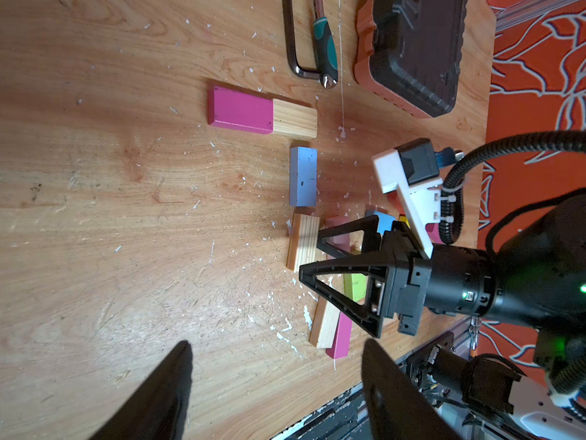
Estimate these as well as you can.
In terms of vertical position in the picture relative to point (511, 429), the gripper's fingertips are further up.
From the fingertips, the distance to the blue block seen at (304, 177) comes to 195 mm.
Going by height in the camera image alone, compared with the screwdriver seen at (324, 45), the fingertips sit lower.
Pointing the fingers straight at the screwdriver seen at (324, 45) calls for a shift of 52 mm right and 119 mm up.
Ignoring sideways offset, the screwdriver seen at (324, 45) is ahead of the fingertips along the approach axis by 252 mm.
